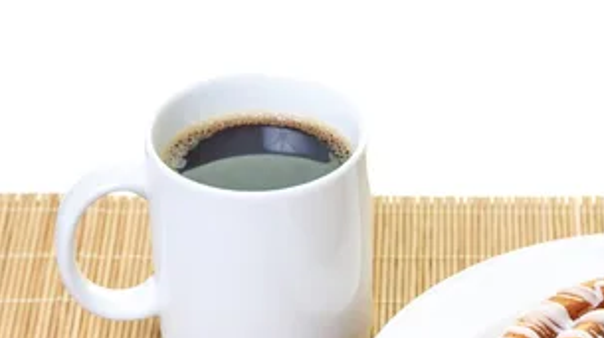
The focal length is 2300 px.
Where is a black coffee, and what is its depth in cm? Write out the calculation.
Position in the image: (256, 153)
Edges: (163, 155), (349, 151)
Size in pixels = √((349 - 163)² + (155 - 151)²) = 186 px
Physical size ≈ 7.2 cm
Distance from the camera = focal length × physical size / size in pixels = 2300 × 7.2 / 186 = 89.0 cm
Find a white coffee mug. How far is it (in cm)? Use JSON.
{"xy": [242, 250], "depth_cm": 86.4}
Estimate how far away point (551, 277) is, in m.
0.928
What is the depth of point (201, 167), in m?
0.882
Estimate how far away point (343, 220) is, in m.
0.876
